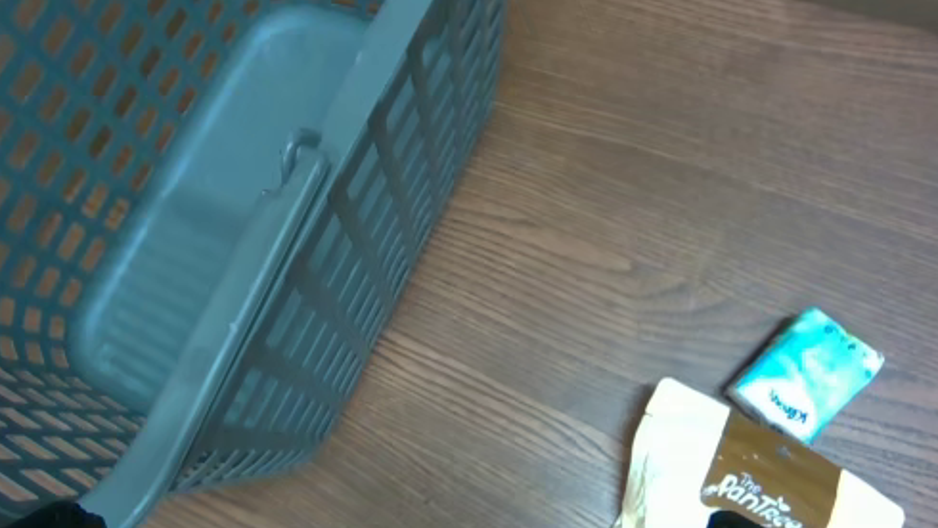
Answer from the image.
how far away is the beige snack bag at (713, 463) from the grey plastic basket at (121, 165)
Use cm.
45.6 centimeters

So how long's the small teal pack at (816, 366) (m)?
0.076 meters

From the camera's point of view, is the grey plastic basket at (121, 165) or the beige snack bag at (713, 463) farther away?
The grey plastic basket

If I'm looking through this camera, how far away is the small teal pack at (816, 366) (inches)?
14.8 inches

